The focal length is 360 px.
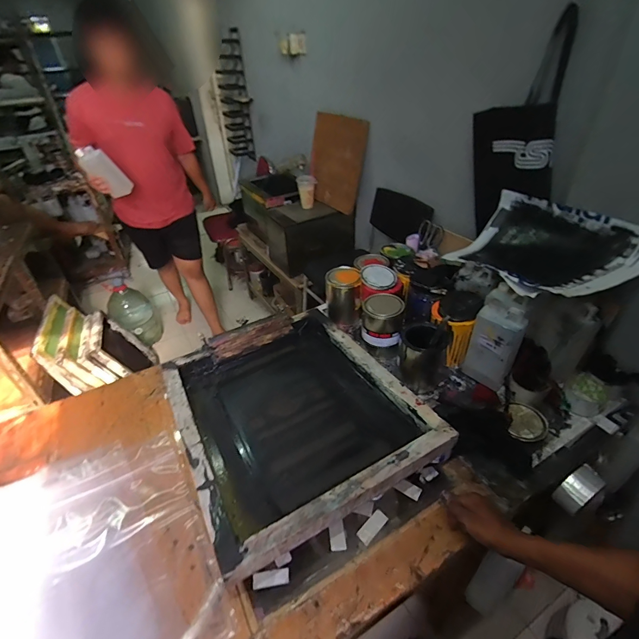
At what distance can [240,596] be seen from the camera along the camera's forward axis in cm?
57.2

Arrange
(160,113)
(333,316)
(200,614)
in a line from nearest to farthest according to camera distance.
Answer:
(200,614), (333,316), (160,113)

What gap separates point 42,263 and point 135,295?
594 mm

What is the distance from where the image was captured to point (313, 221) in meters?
1.673

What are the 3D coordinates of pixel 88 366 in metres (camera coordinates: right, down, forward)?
(-0.981, 0.199, 1.540)

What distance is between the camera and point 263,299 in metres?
2.248

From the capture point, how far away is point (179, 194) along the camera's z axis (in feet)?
5.848

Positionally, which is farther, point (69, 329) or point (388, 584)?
point (69, 329)

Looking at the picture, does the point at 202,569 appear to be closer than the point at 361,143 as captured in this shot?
Yes

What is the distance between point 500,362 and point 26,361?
163.5 cm

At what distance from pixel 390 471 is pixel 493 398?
0.390 meters

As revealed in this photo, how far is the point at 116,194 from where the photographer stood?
1.529 m

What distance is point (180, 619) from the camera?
553 millimetres

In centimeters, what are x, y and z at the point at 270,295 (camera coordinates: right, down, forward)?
(-29.0, -14.4, 216.3)

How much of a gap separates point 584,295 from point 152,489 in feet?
3.112

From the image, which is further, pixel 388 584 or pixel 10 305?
pixel 10 305

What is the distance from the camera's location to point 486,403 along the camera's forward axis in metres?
0.860

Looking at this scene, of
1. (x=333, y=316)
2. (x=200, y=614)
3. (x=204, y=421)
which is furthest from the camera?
(x=333, y=316)

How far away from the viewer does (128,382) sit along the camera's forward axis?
93.6 centimetres

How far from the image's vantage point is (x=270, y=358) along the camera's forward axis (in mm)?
963

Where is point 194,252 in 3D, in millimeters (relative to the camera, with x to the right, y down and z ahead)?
(-687, -370, 2000)

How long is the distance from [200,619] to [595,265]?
109.0 centimetres

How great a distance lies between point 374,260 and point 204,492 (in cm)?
75.3
